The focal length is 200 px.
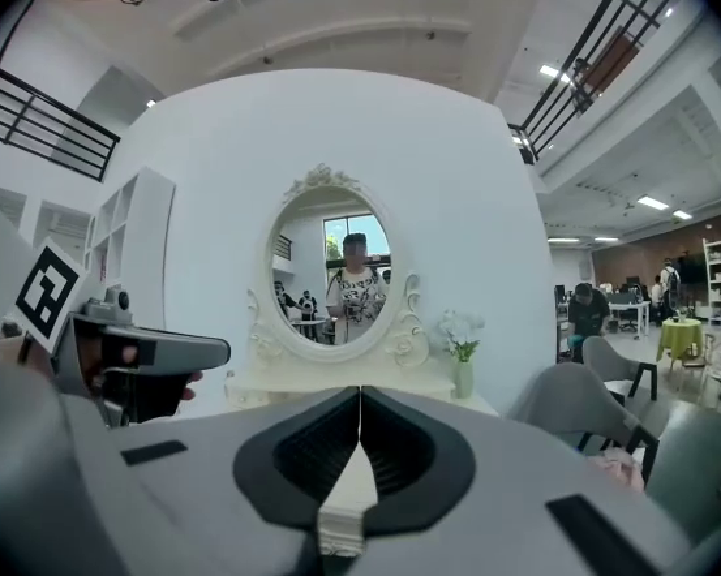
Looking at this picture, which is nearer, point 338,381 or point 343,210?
point 338,381

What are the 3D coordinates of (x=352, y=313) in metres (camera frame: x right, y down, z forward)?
(-0.028, 0.090, 0.689)

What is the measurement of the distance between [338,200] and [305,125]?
0.446 m

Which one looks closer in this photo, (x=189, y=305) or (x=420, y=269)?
(x=420, y=269)

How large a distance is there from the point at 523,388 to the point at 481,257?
21.73 inches

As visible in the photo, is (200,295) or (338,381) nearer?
(338,381)

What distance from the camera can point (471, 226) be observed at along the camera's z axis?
0.644m

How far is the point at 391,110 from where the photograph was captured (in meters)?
0.710

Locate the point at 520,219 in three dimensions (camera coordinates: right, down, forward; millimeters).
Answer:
(642, -273, 639)

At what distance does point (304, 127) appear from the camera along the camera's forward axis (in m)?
0.735

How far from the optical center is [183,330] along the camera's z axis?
75.3 cm

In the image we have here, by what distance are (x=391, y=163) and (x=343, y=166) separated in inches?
7.37

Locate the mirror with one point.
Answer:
(340,282)

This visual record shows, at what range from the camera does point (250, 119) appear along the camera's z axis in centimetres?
78.5

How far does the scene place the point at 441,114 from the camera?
0.696 metres

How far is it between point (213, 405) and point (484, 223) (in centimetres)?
138.5

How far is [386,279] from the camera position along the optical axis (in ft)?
2.197

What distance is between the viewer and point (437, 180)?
2.177ft
